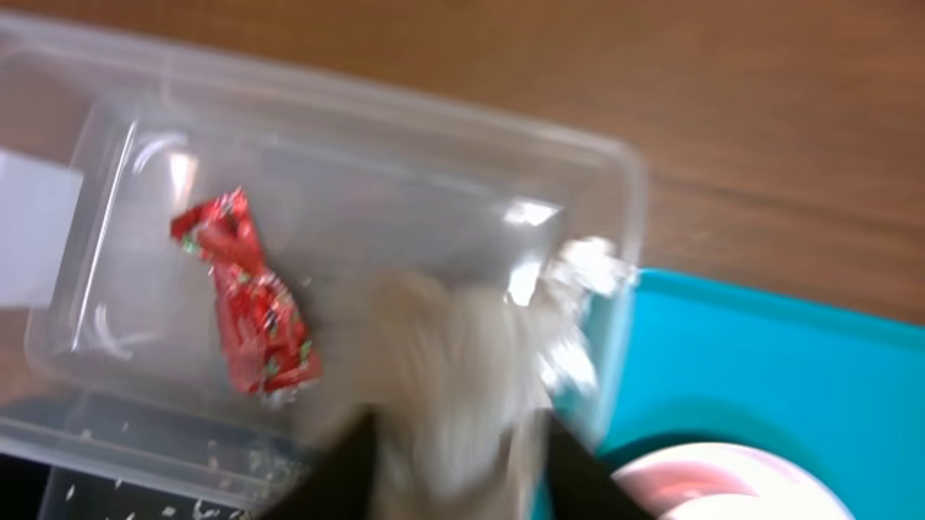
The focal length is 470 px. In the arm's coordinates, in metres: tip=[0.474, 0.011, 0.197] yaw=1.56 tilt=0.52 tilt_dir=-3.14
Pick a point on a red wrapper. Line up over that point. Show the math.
Red wrapper: pixel (270, 358)
Where the gripper would land: (464, 336)
Offset right in the picture ≈ -0.109 m
Offset up in the picture ≈ -0.011 m
Picture right, in the arm's axes = (cos(yaw), sin(yaw)) = (cos(1.56), sin(1.56)) = (0.011, 1.000)
Picture up, in the arm's axes = (-sin(yaw), cos(yaw)) = (-1.000, 0.011)
Move = offset right * picture right + offset up * picture up = -0.109 * (0.011, 1.000) + (-0.011) * (-1.000, 0.011) = (0.010, -0.109) m
Target = tip + move = (0.474, 0.011) + (0.010, -0.109) = (0.484, -0.098) m
Distance to move = sqrt(0.010^2 + (-0.109)^2) = 0.109 m
Lined up already (within 0.02 m)? 0.109 >= 0.02, so no
